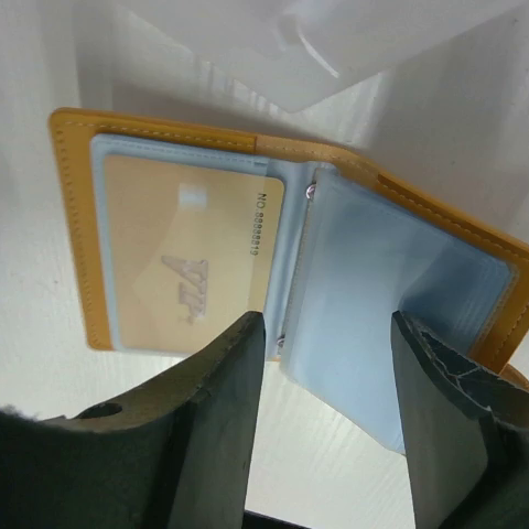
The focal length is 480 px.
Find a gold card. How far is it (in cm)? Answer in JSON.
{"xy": [192, 215], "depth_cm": 15.0}
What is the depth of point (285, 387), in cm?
22.3
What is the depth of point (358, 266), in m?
0.15
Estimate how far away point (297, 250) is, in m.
0.16
